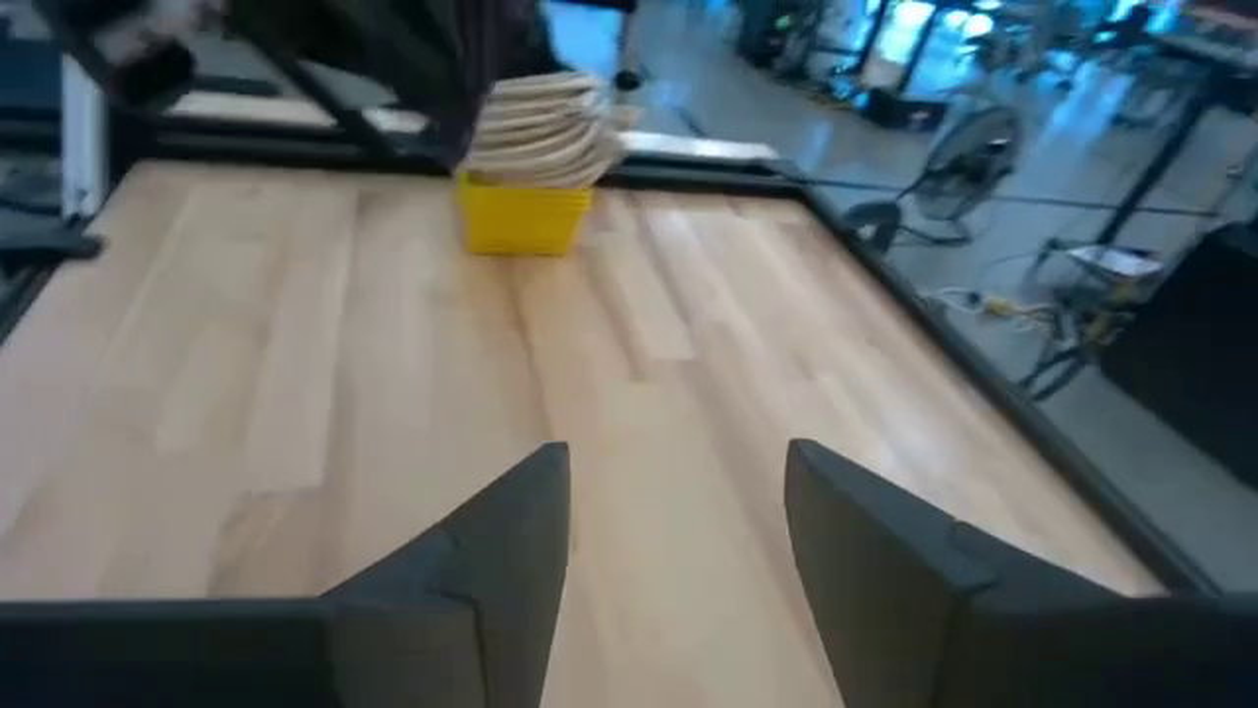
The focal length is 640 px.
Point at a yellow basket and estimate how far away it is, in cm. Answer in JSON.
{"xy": [521, 219], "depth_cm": 56.6}
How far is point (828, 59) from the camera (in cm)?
477.3
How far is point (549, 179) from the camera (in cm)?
54.4
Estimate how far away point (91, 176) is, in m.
0.533
